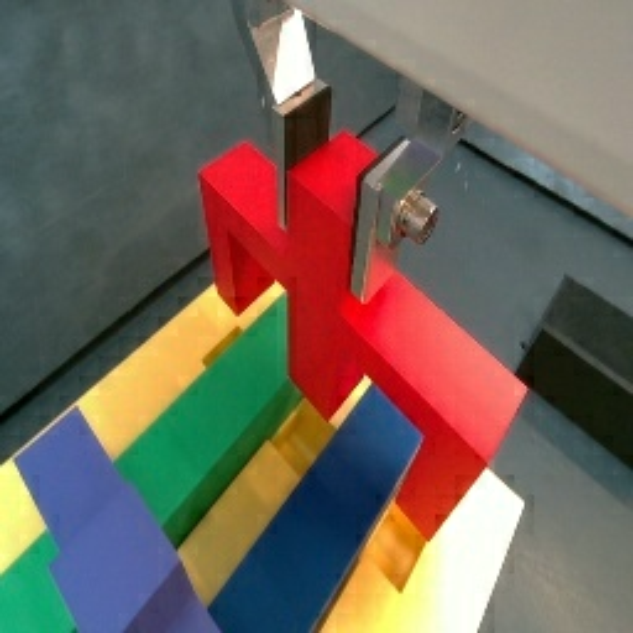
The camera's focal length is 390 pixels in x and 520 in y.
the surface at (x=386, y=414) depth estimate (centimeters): 21.6
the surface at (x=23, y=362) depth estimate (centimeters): 28.6
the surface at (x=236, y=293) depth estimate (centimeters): 22.0
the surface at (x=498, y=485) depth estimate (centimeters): 22.6
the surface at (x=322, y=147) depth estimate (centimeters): 14.3
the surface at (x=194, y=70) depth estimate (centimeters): 37.0
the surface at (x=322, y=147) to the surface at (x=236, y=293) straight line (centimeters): 9.7
